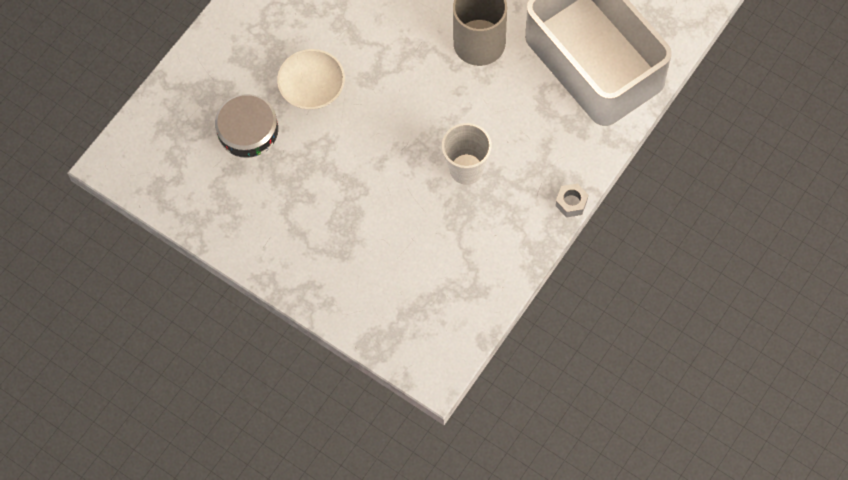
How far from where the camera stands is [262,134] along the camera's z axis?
238.7 centimetres

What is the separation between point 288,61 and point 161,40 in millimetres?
1117

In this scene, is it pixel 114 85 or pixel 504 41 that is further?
pixel 114 85

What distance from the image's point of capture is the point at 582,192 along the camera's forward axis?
7.741ft

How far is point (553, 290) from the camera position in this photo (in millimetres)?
3278

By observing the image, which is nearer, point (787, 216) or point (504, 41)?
point (504, 41)

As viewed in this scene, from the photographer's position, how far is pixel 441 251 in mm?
2353

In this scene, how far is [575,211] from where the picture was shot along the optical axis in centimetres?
235.3

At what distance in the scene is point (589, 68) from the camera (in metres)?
2.451

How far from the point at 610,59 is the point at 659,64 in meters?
0.113

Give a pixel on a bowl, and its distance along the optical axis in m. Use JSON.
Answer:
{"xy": [311, 79], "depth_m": 2.453}

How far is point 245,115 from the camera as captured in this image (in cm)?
239.9

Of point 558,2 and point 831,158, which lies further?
point 831,158

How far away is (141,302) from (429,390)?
1146 mm

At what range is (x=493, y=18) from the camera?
2466 mm

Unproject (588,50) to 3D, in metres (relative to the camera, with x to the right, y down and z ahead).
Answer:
(0.232, -0.267, 2.462)

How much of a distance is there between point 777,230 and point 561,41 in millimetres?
1006

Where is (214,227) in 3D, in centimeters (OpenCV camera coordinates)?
(-28.5, -1.7, 237.4)

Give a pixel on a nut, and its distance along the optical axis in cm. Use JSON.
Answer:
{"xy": [571, 192], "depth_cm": 237.1}
